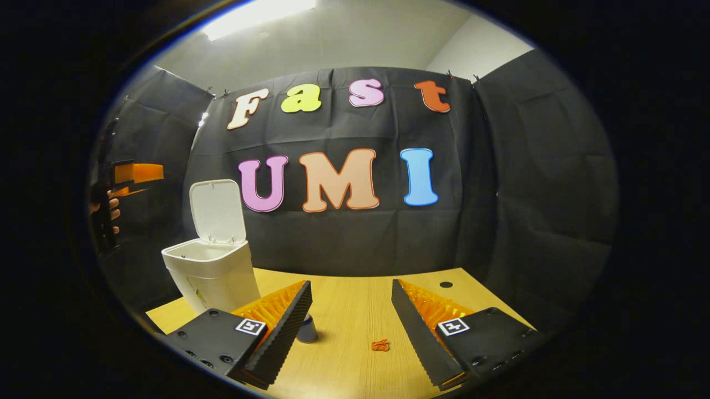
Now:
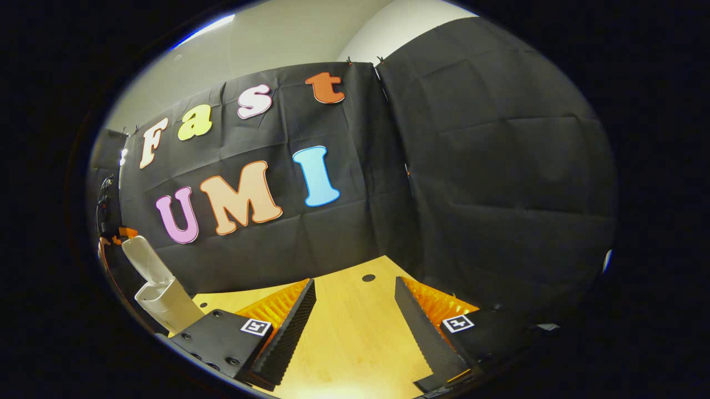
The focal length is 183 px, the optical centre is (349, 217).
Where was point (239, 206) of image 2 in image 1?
[337, 187]
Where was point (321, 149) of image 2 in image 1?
[428, 153]
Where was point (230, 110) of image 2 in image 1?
[340, 95]
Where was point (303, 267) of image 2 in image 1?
[382, 263]
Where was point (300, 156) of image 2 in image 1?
[408, 154]
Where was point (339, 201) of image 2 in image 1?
[436, 206]
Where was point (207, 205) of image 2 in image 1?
[302, 178]
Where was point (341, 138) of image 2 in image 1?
[447, 146]
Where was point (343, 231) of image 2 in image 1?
[431, 235]
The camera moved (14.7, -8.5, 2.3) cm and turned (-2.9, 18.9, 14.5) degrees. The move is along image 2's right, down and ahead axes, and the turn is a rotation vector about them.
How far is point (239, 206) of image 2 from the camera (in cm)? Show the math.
Same point in image 1: (337, 187)
Lens distortion: too large to triangulate
Depth ≈ 71.5 cm
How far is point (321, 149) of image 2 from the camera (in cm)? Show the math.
Same point in image 1: (428, 153)
Lens distortion: too large to triangulate
Depth ≈ 82.3 cm
